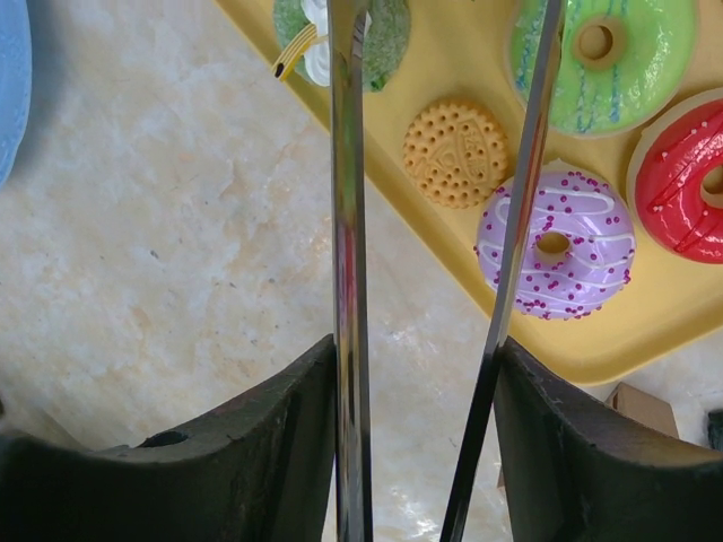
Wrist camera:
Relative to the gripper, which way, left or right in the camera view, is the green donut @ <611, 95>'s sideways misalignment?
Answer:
right
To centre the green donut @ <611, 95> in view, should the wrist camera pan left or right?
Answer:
right
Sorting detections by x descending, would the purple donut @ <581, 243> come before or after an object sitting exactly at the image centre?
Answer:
before
